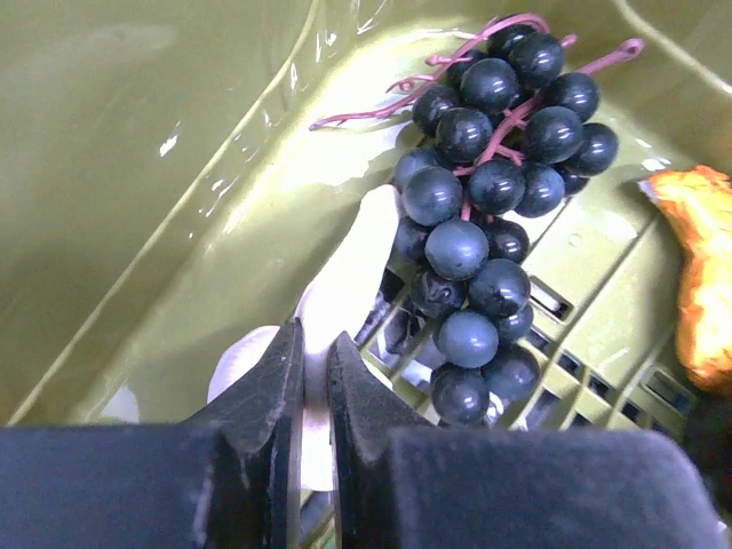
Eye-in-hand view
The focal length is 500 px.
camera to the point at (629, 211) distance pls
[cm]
About 20.9 cm.
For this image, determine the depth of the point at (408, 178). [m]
About 0.170 m.
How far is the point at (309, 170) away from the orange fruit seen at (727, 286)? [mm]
About 163 mm.
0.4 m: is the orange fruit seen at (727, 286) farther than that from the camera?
No.
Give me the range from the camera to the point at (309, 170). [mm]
About 199 mm.
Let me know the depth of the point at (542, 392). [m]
About 0.207 m.
